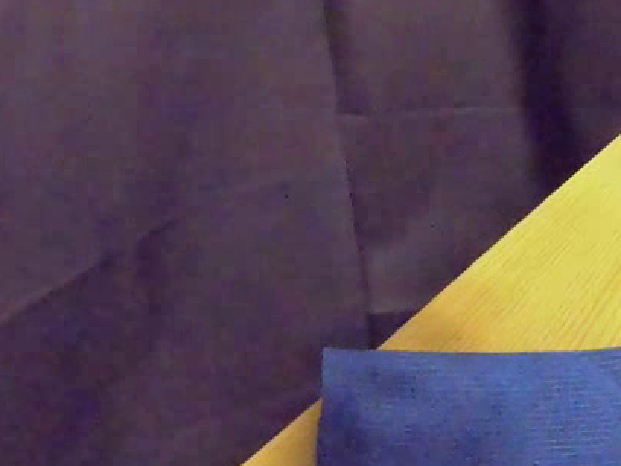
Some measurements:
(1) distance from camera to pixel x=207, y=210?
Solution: approximately 0.48 metres
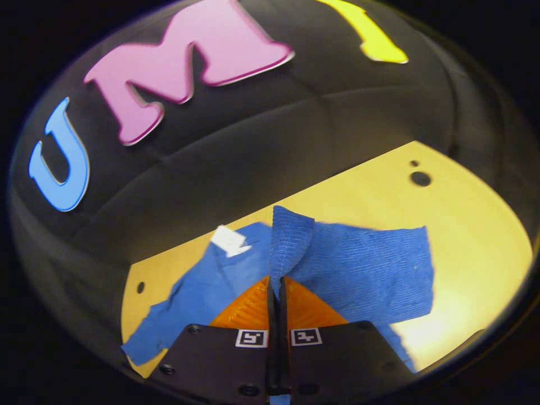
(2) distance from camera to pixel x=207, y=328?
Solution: approximately 0.06 metres
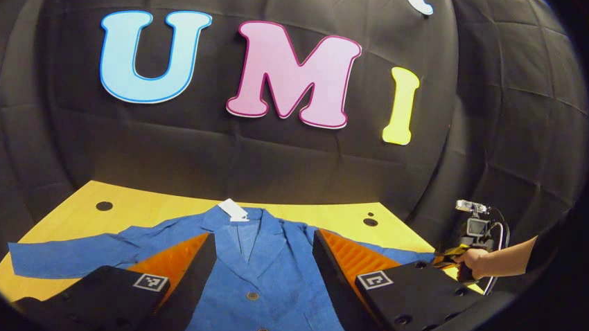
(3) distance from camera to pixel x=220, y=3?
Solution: approximately 0.40 metres
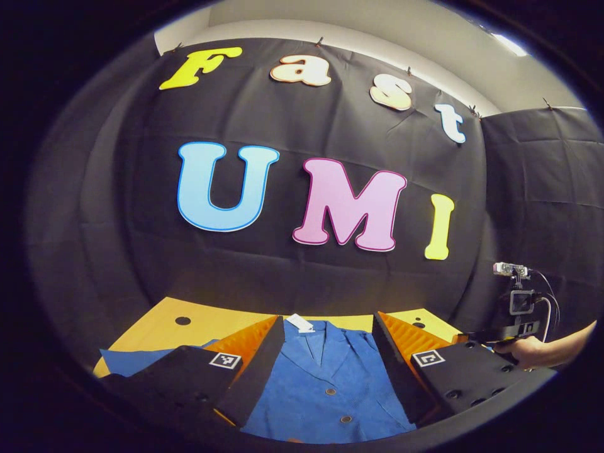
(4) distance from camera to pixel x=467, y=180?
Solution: approximately 0.67 metres
